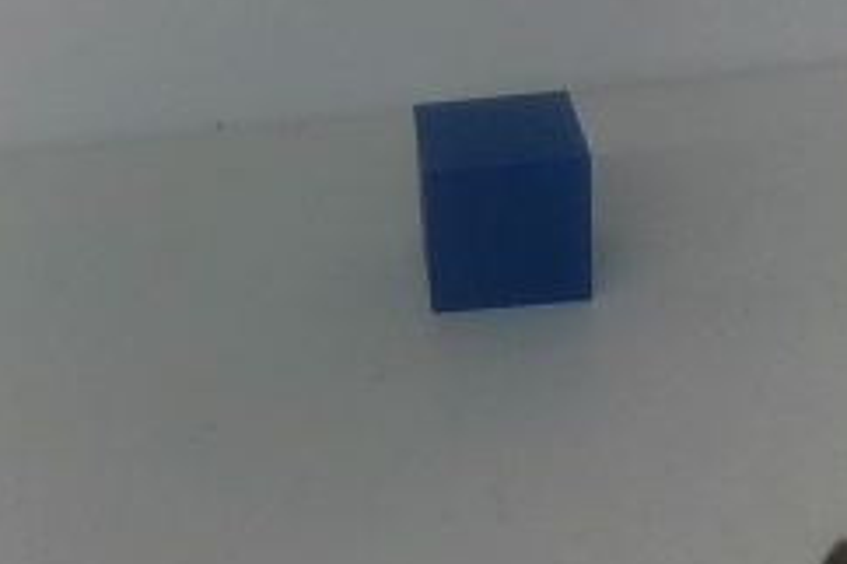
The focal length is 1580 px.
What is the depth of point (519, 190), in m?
0.487
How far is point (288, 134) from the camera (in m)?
0.648
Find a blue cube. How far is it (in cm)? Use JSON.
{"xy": [502, 145], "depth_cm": 49.4}
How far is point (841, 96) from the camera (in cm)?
61.5
